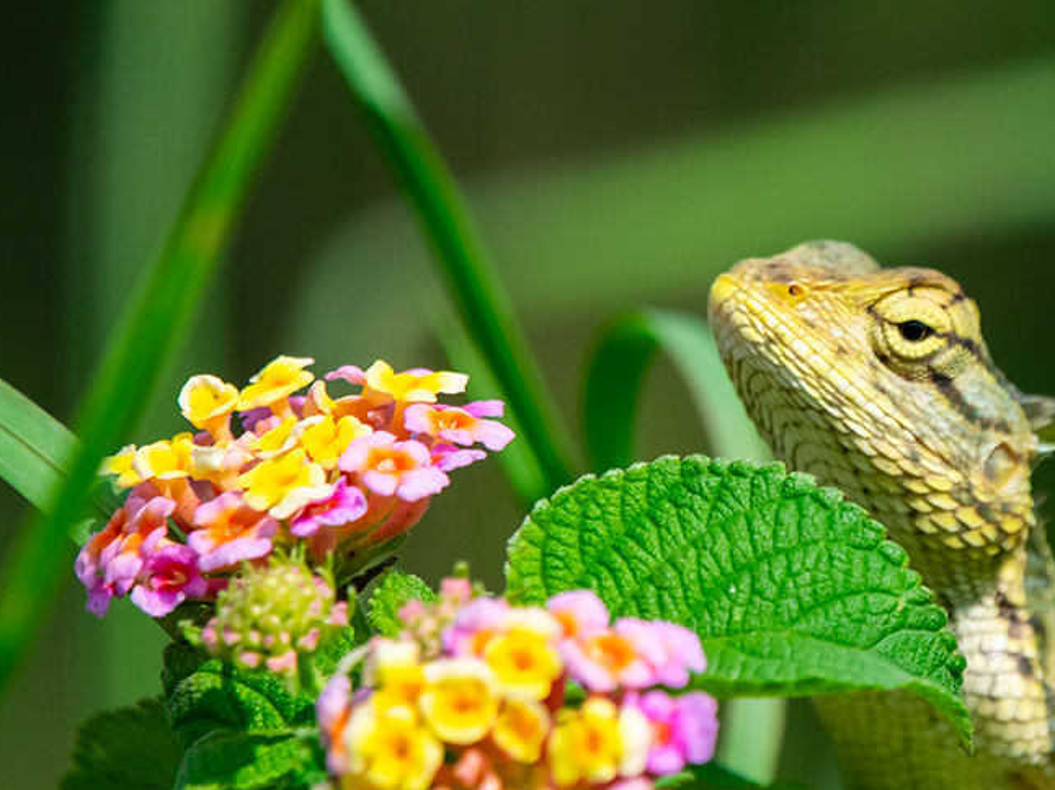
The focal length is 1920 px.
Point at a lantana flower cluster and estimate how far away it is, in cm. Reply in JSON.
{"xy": [505, 782], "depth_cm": 12.9}
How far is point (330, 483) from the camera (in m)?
0.141
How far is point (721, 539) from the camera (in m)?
0.147
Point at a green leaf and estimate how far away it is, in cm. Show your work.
Location: (748, 578)
Edge pixels: (536, 506), (964, 660)
Size in the image = √((964 - 536)² + (660 - 506)²) = 455 px
Real size ≈ 3.5 cm
Distance from the camera = focal length × real size / size in the image = 1920 × 3.5 / 455 = 14.8 cm
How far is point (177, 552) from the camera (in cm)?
13.9
